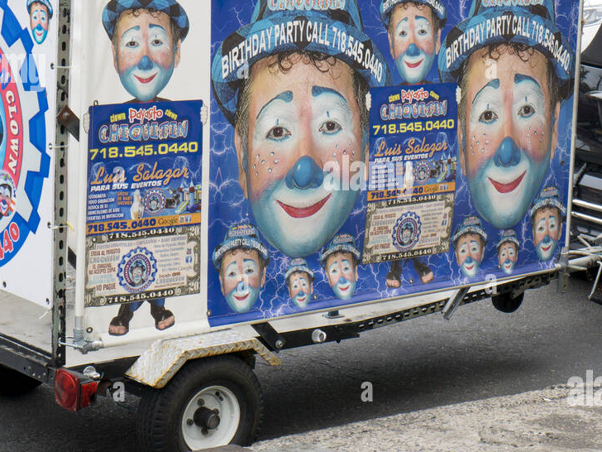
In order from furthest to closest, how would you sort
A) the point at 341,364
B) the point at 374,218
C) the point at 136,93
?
the point at 341,364 → the point at 374,218 → the point at 136,93

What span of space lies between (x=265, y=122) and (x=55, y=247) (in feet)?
3.44

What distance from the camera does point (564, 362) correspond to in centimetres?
725

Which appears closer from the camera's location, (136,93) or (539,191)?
(136,93)

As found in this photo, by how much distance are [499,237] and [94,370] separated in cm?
229

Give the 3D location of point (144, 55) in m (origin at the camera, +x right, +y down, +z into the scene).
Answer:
(-0.60, -0.65, 5.13)

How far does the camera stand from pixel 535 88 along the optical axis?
6534 millimetres

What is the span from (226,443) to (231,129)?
1.32 m

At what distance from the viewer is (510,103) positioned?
21.2 ft

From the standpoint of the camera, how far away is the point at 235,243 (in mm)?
5600

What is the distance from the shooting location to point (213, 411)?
5.54 m

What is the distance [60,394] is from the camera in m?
5.22

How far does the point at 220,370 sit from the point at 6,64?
151 cm

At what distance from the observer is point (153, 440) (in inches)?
213

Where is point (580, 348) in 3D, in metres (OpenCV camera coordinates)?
(1.60, 0.70, 7.52)

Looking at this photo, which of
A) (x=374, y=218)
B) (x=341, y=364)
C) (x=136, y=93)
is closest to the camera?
(x=136, y=93)

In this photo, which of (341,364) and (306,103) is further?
(341,364)

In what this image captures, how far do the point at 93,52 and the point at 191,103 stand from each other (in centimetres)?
52

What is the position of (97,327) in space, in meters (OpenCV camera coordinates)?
(-0.80, 0.40, 5.27)

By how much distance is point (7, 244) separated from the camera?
5463 mm

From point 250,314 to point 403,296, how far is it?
2.92 feet

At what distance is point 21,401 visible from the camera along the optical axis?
6612mm

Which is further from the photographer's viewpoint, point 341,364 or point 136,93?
point 341,364
